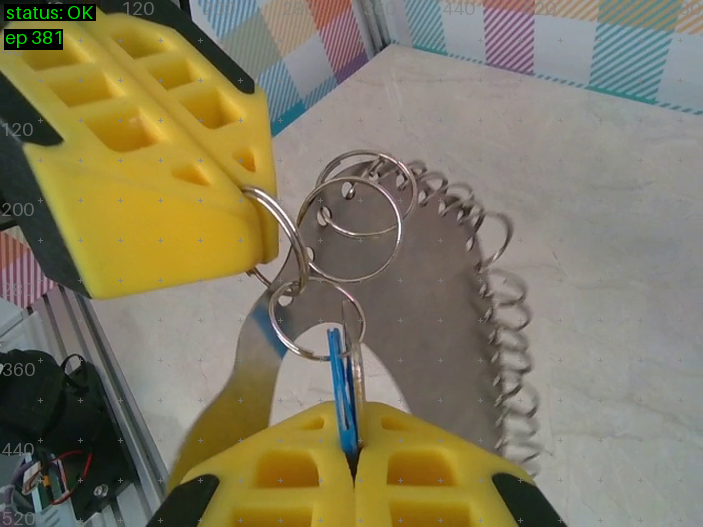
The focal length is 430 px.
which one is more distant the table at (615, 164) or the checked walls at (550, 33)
the checked walls

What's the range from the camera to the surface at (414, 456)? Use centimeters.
7.1 cm

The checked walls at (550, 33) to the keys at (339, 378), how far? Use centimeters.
67.9 cm

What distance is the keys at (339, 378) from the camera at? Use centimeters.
7.1 cm

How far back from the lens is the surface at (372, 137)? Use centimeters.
67.2 cm

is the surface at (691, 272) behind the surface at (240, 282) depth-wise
nope

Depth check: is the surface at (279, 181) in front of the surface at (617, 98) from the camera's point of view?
nope

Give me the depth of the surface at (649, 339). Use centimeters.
37.7 cm

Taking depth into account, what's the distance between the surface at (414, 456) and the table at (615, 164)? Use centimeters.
54.1 cm

